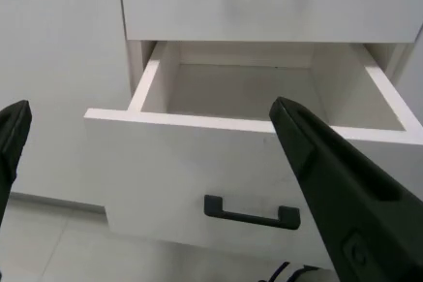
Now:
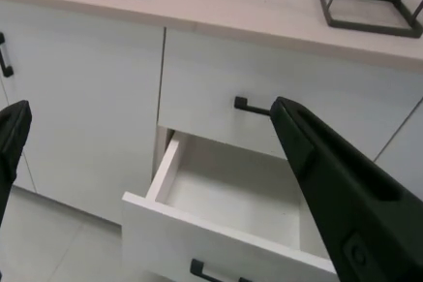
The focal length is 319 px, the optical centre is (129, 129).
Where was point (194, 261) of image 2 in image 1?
[207, 198]
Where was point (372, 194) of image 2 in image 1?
on the gripper
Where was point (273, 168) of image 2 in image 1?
[286, 91]
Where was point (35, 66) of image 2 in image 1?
out of view
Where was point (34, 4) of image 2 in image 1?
out of view
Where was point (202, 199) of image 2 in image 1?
hidden
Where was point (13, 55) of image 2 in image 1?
out of view
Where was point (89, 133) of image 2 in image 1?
[45, 79]
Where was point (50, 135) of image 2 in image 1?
[0, 97]
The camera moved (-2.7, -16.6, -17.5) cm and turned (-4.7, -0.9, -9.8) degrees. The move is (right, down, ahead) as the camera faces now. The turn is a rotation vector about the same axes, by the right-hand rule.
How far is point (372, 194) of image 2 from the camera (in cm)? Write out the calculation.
Match in image 1: it moves with the camera, so can't triangulate
Estimated depth: about 8.5 cm
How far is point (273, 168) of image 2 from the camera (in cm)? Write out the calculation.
Match in image 1: (286, 91)
Lens distortion: small
Without the rotation = (286, 91) rotated by (4.7, 0.9, 9.8) degrees = (300, 92)
Shift in y = 92 - 168 = -76 px
Pixels from centre = 92 - 129 = -37 px
Depth = (focal length * move down - pixels from centre * move ahead) / shift = (319 * (-16.6) - (-37) * (-17.5)) / (-76) = (-5295.4 - 647.5) / (-76) = -5942.9 / (-76) = 78.2 cm
